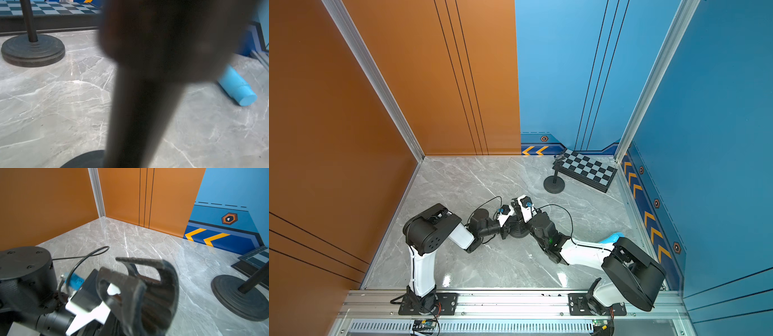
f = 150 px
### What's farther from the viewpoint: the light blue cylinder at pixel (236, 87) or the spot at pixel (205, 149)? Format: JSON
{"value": "light blue cylinder at pixel (236, 87)"}

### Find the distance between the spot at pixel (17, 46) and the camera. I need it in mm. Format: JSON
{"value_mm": 245}

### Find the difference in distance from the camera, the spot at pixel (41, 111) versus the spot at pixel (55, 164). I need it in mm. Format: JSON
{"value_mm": 45}

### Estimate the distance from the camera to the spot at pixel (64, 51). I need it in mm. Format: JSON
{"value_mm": 288}

